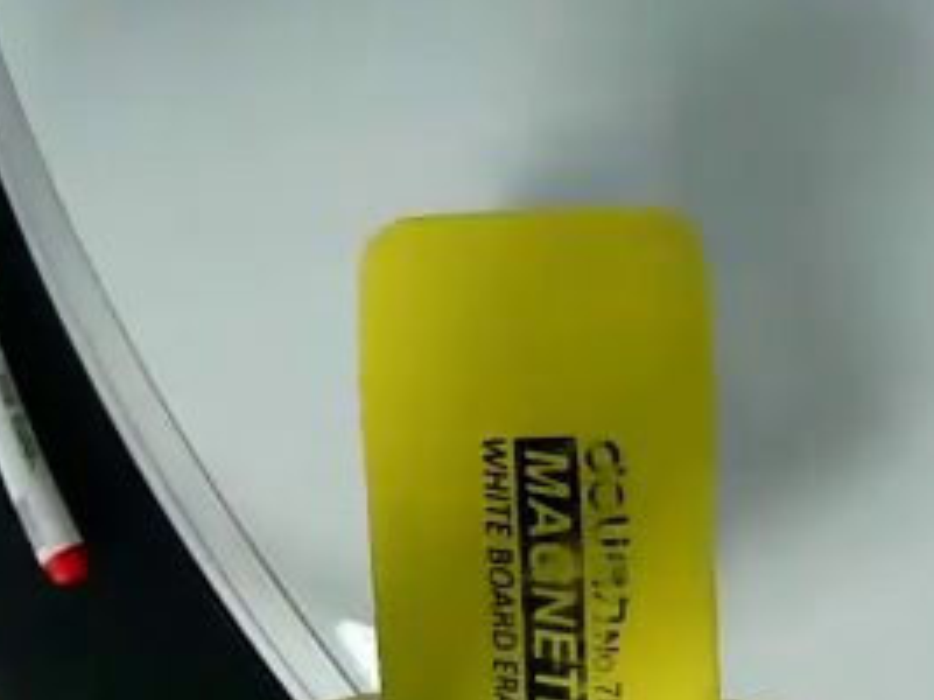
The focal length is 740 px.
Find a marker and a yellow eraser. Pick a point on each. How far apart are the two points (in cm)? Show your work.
Marker: at (12, 435), depth ≈ 18.1 cm
Yellow eraser: at (540, 341), depth ≈ 9.0 cm
Offset in the image plane ≈ 16.4 cm
Depth offset = 18.1 - 9.0 = 9.1 cm
Straight-line distance = sqrt(offset in the image plane^2 + depth offset^2) = sqrt(16.4^2 + 9.1^2) = 18.8 cm
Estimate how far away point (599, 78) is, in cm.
17.9
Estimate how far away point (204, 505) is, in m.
0.184
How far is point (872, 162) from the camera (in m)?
0.177
